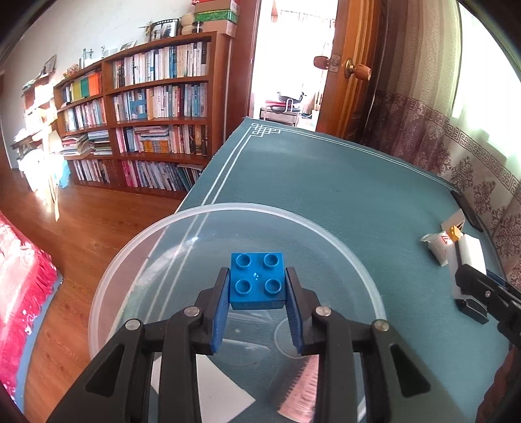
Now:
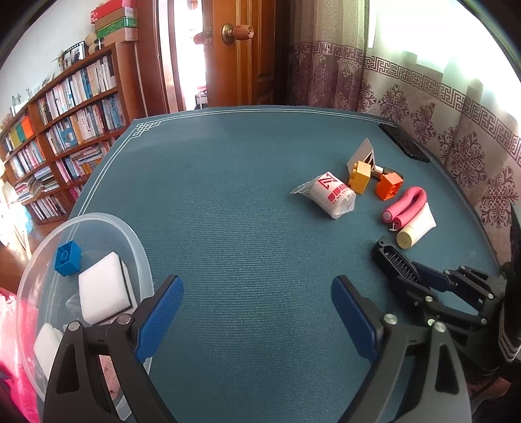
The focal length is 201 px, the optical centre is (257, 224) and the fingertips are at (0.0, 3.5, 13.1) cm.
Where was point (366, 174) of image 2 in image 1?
[458, 237]
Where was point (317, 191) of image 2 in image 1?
[439, 244]
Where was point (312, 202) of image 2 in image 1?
[429, 251]
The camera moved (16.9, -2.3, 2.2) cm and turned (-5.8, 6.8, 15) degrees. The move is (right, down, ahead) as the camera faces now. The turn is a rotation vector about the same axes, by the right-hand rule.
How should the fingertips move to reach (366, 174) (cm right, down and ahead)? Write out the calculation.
Same point in image 1: (458, 237)
Lens distortion: too large to triangulate
Depth ≈ 22.2 cm
Right of the camera ≈ 13.8 cm
Down from the camera ≈ -6.3 cm
From the fingertips = (right, down, depth) - fingertips = (13.8, -6.3, 22.2) - (0.0, 3.5, 13.1) = (13.8, -9.8, 9.1) cm
Between the fingers? no
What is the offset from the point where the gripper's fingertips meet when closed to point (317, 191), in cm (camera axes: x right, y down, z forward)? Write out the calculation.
Same point in image 1: (439, 244)
Lens distortion: too large to triangulate
Depth ≈ 20.6 cm
Right of the camera ≈ 6.4 cm
Down from the camera ≈ -3.6 cm
From the fingertips = (right, down, depth) - fingertips = (6.4, -3.6, 20.6) - (0.0, 3.5, 13.1) = (6.4, -7.1, 7.5) cm
Between the fingers? no
